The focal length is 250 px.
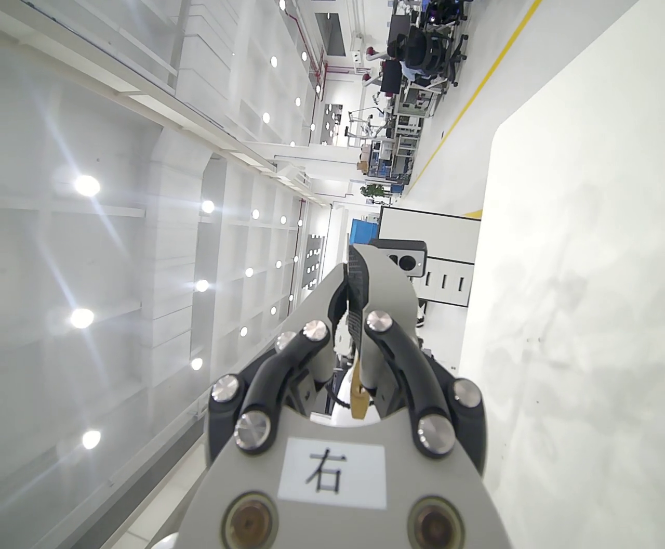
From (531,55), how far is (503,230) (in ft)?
7.21

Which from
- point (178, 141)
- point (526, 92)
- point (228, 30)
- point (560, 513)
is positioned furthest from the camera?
point (228, 30)

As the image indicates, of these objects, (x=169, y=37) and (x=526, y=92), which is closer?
(x=526, y=92)

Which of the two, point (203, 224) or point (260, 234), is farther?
point (260, 234)

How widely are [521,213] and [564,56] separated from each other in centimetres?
178.8

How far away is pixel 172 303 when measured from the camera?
3709 mm

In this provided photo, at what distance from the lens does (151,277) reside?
3.37m

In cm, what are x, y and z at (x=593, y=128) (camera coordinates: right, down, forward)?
(26.9, -14.5, 23.3)

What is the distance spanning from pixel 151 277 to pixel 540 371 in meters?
4.15

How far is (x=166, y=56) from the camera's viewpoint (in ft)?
9.90

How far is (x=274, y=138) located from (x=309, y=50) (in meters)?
2.86

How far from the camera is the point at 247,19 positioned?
162.43 inches

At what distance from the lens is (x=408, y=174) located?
591.2 cm

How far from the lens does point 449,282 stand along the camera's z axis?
2.02 meters

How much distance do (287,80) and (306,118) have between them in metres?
1.10

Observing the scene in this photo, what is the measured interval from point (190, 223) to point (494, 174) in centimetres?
423.6

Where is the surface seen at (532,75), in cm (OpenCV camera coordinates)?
(139.7, -135.1, 159.8)

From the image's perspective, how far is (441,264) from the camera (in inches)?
78.91

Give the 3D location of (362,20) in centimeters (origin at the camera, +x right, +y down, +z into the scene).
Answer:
(67.9, -564.5, 528.9)

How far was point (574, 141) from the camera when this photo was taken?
26.0 cm

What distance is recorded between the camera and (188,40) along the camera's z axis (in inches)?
129.42

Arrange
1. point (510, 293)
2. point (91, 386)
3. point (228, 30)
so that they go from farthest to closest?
point (228, 30) > point (91, 386) > point (510, 293)
